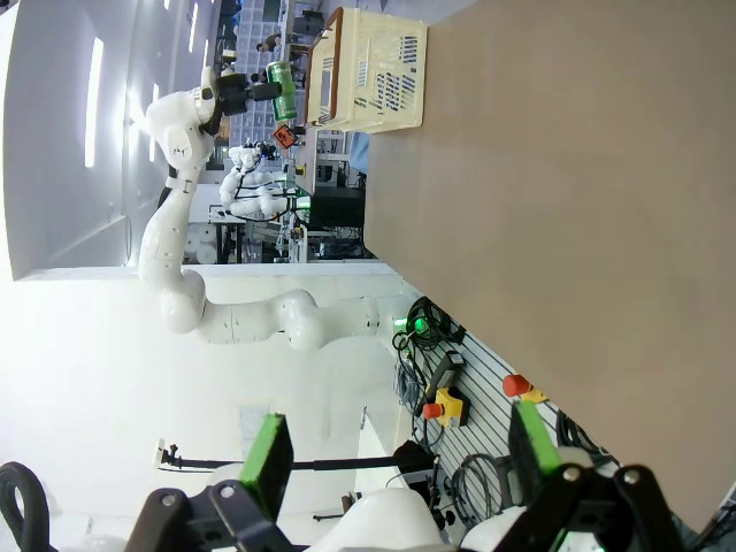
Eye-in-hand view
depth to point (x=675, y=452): 31.4 centimeters.
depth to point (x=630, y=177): 37.6 centimeters.
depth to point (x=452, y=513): 98.7 centimeters.
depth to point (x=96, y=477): 192.2 centimeters.
